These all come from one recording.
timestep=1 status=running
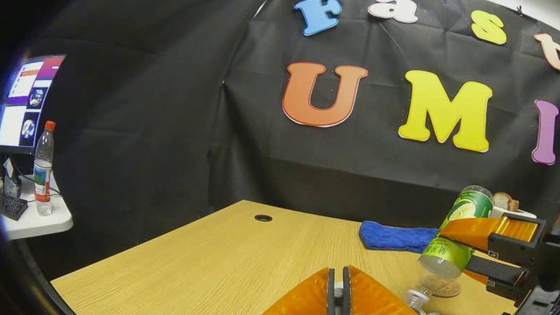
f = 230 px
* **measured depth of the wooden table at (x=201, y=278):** 29.3 centimeters.
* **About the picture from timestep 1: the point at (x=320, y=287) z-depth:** 10.6 centimeters.
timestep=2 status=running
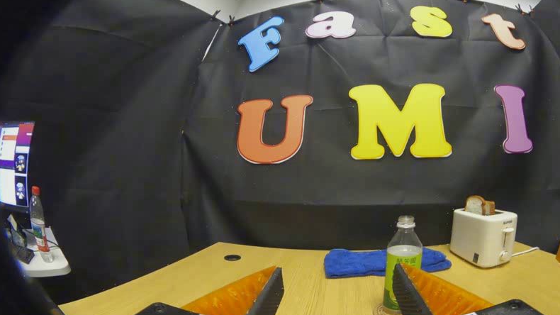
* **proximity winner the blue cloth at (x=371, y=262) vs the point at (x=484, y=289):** The point at (x=484, y=289).
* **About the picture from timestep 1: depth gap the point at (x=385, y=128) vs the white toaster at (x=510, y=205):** 33.0 centimeters.
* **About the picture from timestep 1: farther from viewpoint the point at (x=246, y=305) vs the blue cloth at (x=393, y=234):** The blue cloth at (x=393, y=234).
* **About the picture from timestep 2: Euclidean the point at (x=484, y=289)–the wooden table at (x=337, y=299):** 31.6 centimeters.
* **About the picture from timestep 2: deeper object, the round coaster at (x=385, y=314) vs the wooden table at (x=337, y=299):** The wooden table.
